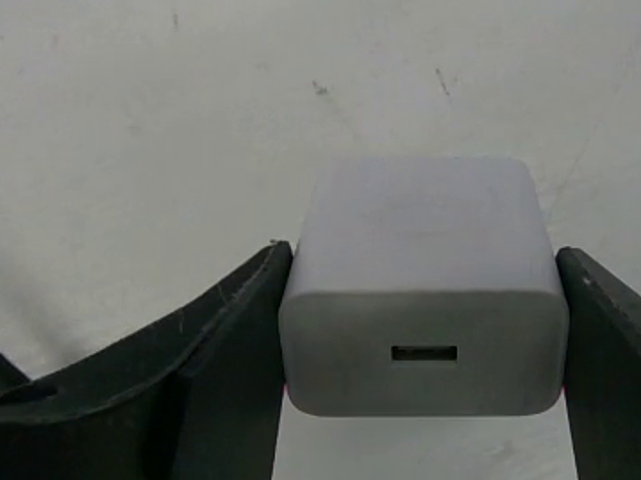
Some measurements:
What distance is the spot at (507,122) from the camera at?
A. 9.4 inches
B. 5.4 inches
A
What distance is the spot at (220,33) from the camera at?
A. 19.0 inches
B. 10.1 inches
B
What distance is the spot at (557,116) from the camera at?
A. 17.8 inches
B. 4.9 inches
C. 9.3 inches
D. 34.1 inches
C
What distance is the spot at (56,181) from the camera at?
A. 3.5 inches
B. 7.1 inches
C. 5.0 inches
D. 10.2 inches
D
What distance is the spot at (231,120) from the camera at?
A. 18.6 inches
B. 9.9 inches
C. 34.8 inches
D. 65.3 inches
B
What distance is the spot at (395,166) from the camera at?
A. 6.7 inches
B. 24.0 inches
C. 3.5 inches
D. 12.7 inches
A
